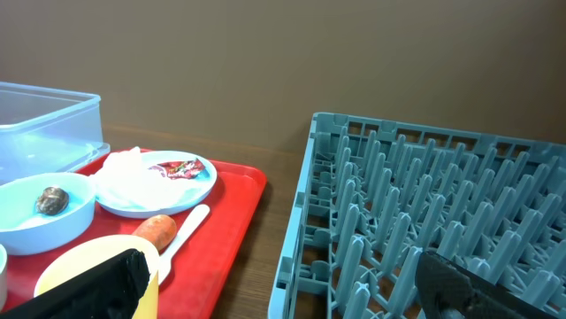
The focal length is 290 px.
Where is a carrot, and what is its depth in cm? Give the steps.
Location: (156, 229)
Edges: (144, 221), (171, 239)
Size in the image = sqrt((171 - 144)^2 + (239 - 221)^2) = 32 px
Real size: about 3.7 cm
Depth = focal length * real size / size in the image = 290 * 3.7 / 32 = 33.5 cm
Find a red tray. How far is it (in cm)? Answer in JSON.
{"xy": [191, 287], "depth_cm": 29.8}
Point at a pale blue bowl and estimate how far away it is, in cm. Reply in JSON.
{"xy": [34, 233], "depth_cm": 29.5}
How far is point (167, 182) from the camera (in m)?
0.457
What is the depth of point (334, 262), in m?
0.326
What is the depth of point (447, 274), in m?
0.077
